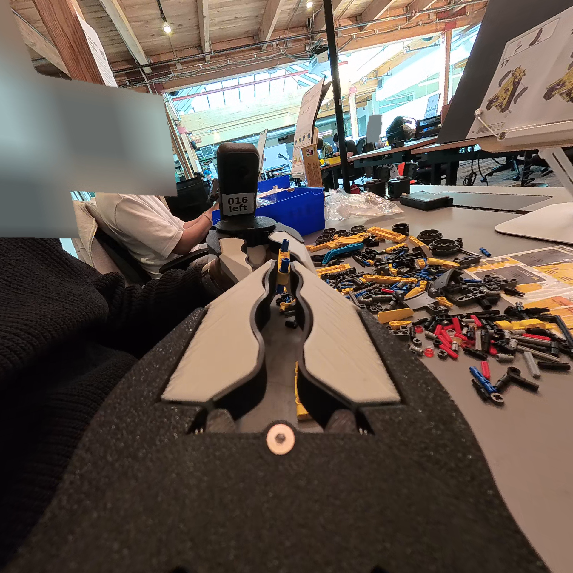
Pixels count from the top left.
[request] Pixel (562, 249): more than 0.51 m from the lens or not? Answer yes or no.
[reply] no
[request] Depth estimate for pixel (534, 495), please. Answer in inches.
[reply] about 4.9 in
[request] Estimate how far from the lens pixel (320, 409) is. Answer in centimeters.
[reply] about 7.2 cm
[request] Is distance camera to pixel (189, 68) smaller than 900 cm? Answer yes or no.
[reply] yes
